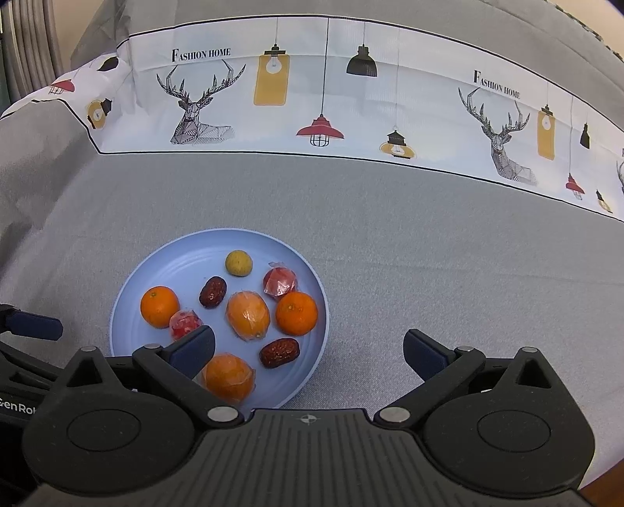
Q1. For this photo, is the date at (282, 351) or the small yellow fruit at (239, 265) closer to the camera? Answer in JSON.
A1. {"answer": "date"}

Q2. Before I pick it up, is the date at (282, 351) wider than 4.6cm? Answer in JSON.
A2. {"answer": false}

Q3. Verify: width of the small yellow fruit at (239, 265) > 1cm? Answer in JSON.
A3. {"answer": true}

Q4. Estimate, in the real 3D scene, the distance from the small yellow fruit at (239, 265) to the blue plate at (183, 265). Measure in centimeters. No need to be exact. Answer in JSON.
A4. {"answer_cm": 7}

